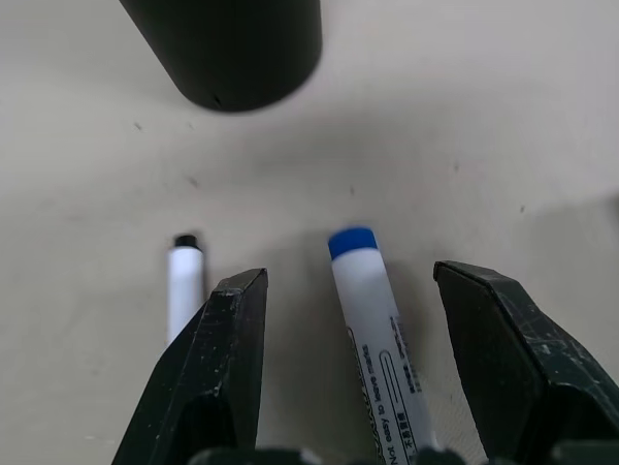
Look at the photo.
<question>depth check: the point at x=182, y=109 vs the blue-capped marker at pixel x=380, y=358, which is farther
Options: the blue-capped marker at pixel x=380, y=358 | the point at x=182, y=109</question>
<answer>the point at x=182, y=109</answer>
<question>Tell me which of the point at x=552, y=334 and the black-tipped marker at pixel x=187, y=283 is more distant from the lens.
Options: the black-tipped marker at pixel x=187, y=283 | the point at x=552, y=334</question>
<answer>the black-tipped marker at pixel x=187, y=283</answer>
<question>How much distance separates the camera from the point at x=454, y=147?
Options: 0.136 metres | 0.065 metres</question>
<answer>0.136 metres</answer>
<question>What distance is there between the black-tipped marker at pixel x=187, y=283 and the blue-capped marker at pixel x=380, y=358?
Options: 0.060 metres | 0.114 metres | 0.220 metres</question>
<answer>0.060 metres</answer>
